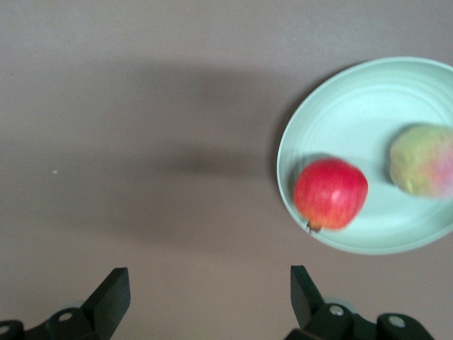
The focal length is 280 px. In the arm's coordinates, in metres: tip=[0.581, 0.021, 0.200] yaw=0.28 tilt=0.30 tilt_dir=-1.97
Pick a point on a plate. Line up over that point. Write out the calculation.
Plate: at (350, 120)
Going straight down, the gripper lands at: (247, 165)
Offset right in the image: about 0.116 m
Offset up in the image: about 0.060 m
Image right, in the arm's axes = (cos(yaw), sin(yaw)) = (cos(0.28), sin(0.28)) = (0.961, 0.276)
Image up, in the arm's axes = (-sin(yaw), cos(yaw)) = (-0.276, 0.961)
Move = offset right * image right + offset up * image up = 0.116 * (0.961, 0.276) + 0.060 * (-0.276, 0.961) = (0.095, 0.090) m
Target = tip + move = (0.581, 0.021) + (0.095, 0.090) = (0.676, 0.111) m
Length of the move = sqrt(0.095^2 + 0.090^2) = 0.131 m
Lined up to begin with (within 0.02 m)? 0.131 >= 0.02, so no
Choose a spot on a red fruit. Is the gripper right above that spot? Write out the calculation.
Red fruit: at (330, 189)
Going straight down, the gripper lands at: (247, 165)
Offset right in the image: about 0.091 m
Offset up in the image: about 0.000 m
Image right, in the arm's axes = (cos(yaw), sin(yaw)) = (cos(0.28), sin(0.28)) = (0.961, 0.276)
Image up, in the arm's axes = (-sin(yaw), cos(yaw)) = (-0.276, 0.961)
Move = offset right * image right + offset up * image up = 0.091 * (0.961, 0.276) + 0.000 * (-0.276, 0.961) = (0.087, 0.025) m
Target = tip + move = (0.581, 0.021) + (0.087, 0.025) = (0.668, 0.046) m
Length of the move = sqrt(0.087^2 + 0.025^2) = 0.091 m
Lined up (within 0.02 m)? 0.091 >= 0.02, so no
